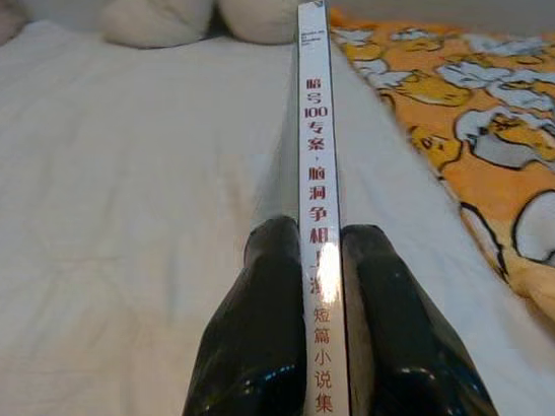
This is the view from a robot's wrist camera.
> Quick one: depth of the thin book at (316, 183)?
102mm.
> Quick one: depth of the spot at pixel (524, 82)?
734mm.
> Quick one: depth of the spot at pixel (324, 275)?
89mm.
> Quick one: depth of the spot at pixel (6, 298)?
322mm.
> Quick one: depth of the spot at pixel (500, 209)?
413mm.
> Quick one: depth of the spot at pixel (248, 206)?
432mm.
